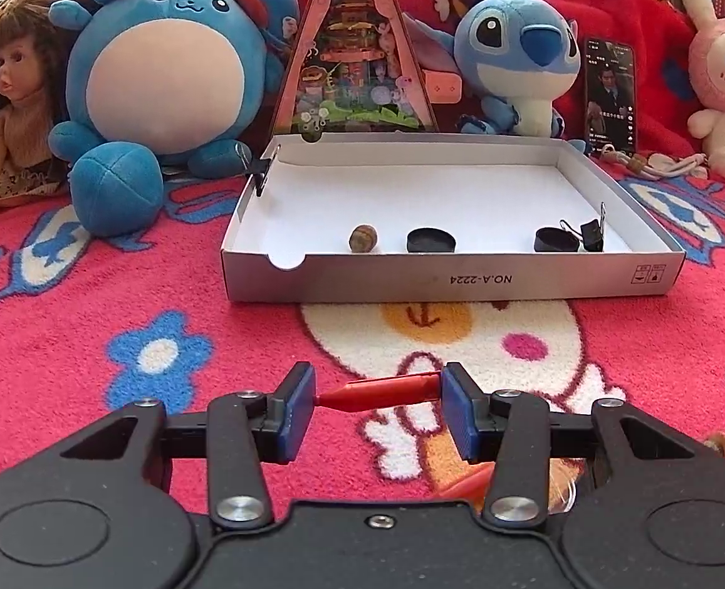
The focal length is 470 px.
For this image, determine the depth of the spot at (x=370, y=168). Answer in a sentence.

Along the camera's viewing axis, the spot at (x=370, y=168) is 44.0 cm out.

What's the distance to the spot at (x=477, y=434) from the camera position? Answer in a sentence.

The spot at (x=477, y=434) appears at a camera distance of 10.0 cm.

Please compute the straight-line distance between the spot at (x=238, y=83) and the spot at (x=15, y=399). Answer in a sentence.

The 3D distance between the spot at (x=238, y=83) and the spot at (x=15, y=399) comes to 32.4 cm.

What's the z-distance of the spot at (x=497, y=327) from the camera? Answer in a sentence.

The spot at (x=497, y=327) appears at a camera distance of 25.8 cm.

How far is the spot at (x=633, y=225) from where the picture was taken? Answer in a sentence.

The distance between the lens and the spot at (x=633, y=225) is 32.5 cm.

